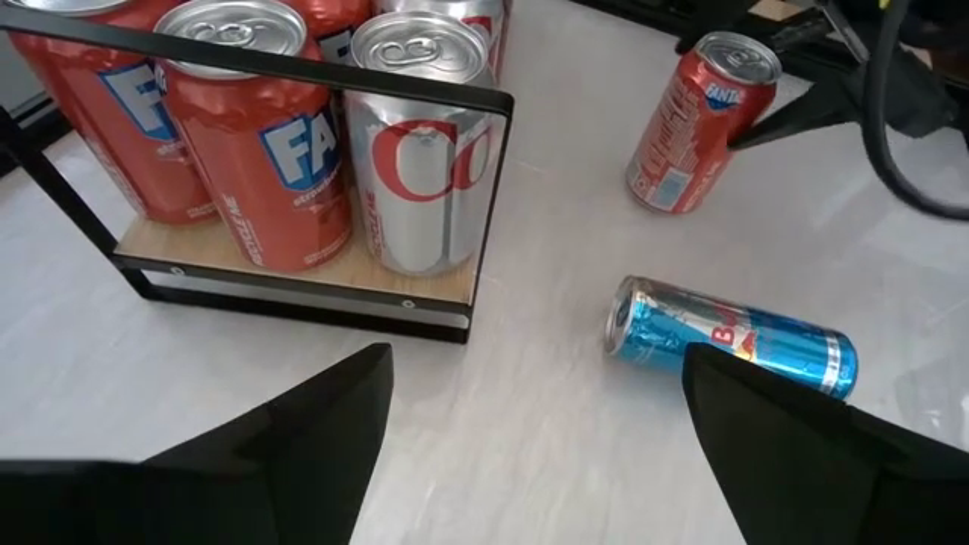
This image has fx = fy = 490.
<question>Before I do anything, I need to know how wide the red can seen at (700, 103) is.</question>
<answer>I'd say 5.4 cm.</answer>
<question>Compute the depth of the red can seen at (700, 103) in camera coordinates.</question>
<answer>Estimated at 30.2 cm.</answer>
